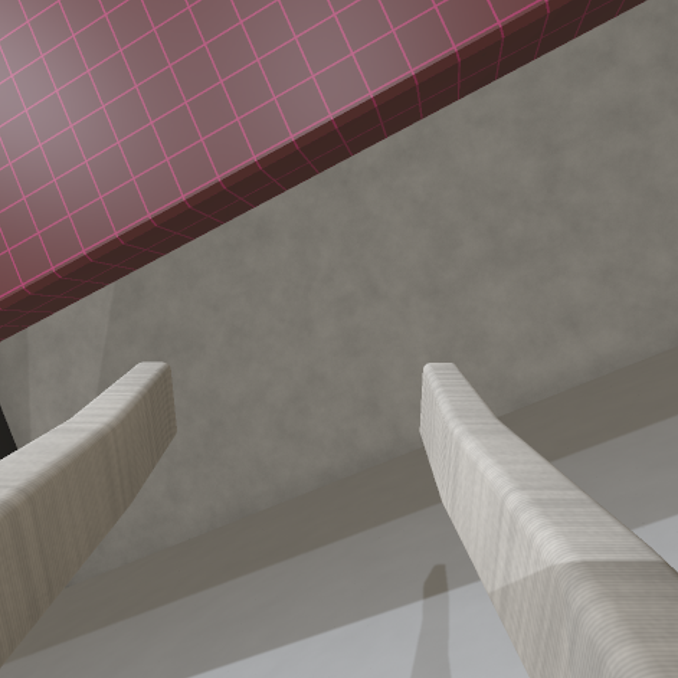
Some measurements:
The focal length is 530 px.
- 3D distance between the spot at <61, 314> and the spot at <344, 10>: 117.6 cm.
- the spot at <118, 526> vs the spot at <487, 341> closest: The spot at <487, 341>.
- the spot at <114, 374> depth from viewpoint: 113.2 cm.
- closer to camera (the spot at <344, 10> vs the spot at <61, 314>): The spot at <344, 10>.
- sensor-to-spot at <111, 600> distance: 84.8 cm.
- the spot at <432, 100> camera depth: 16.1 cm.
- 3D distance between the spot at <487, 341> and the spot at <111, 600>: 77.0 cm.
